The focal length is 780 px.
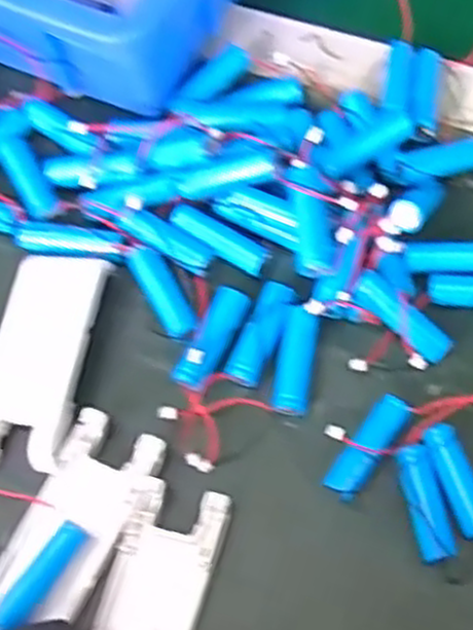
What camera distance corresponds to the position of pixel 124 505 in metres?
0.344

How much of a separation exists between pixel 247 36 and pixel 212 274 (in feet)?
0.484

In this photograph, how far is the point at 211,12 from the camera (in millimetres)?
426

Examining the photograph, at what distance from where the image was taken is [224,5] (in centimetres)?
43.4

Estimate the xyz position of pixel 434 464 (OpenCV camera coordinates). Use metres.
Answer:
(0.086, 0.065, 0.327)

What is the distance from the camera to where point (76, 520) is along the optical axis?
343 mm

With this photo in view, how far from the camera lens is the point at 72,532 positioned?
0.335 metres

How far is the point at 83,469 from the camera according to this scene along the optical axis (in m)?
0.351

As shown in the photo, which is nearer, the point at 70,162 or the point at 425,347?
the point at 425,347

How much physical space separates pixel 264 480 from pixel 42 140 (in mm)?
213

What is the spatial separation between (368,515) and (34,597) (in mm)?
145

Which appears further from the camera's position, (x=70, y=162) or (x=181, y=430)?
(x=70, y=162)

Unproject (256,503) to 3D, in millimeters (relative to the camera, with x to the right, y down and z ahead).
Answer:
(9, 85, 347)

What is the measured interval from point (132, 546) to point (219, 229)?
15.7 cm

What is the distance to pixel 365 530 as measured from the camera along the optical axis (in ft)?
1.093

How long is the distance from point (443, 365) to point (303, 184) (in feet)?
0.350

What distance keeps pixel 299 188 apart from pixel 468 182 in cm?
10.0

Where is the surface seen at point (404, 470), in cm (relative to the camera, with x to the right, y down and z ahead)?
(7.4, 6.8, 33.0)

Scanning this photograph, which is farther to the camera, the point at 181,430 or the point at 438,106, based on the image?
the point at 438,106

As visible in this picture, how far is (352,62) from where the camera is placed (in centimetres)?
43.5

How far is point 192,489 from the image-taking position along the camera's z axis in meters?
0.349
